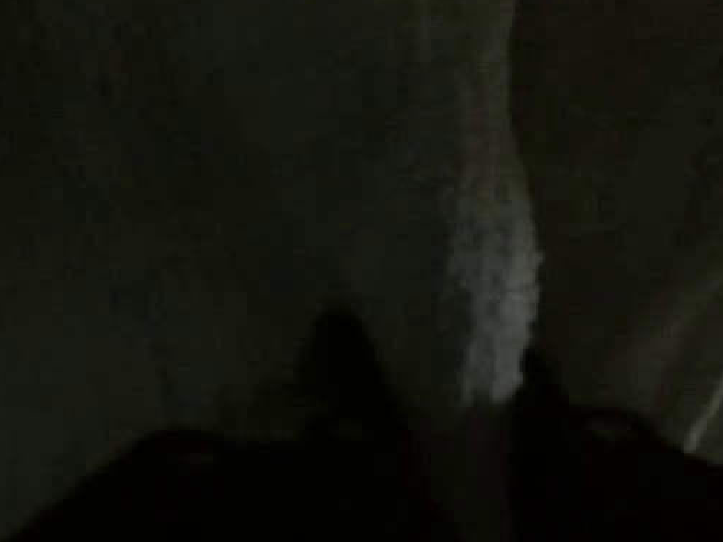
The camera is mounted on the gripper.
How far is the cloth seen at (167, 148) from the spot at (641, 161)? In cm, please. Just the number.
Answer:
7.5
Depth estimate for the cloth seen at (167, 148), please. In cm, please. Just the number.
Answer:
14.9
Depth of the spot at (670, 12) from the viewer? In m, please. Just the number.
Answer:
0.169
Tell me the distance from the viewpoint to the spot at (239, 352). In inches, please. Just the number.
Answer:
5.8
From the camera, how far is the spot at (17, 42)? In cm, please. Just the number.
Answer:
14.4
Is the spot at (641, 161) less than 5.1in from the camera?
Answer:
No.
